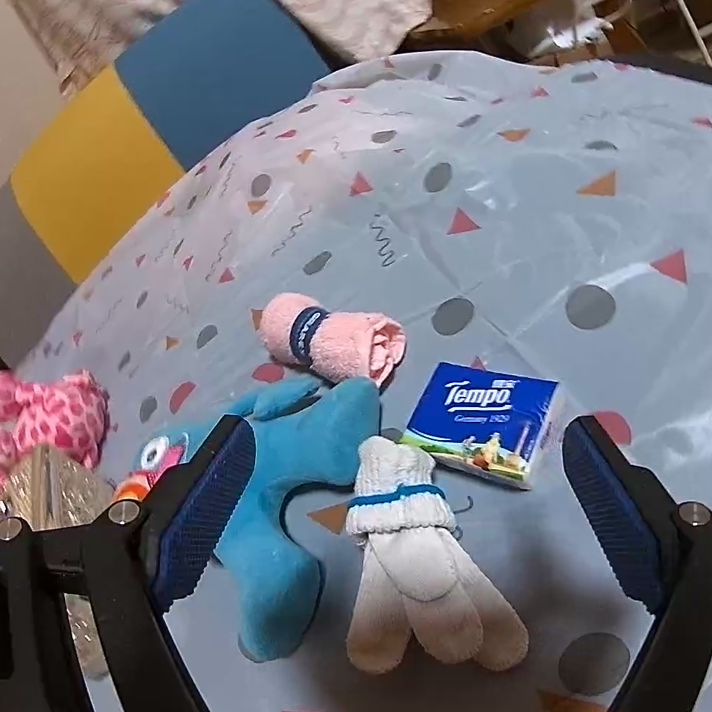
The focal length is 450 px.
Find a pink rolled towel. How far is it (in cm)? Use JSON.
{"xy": [337, 343], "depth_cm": 28.1}
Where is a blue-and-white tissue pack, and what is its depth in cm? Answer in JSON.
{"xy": [487, 423], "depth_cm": 20.8}
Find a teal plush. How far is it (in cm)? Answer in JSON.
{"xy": [300, 471], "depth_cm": 23.5}
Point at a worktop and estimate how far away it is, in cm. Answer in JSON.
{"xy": [562, 221], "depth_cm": 30.7}
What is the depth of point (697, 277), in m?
0.227
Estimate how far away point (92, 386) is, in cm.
42.4
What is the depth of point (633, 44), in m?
0.868
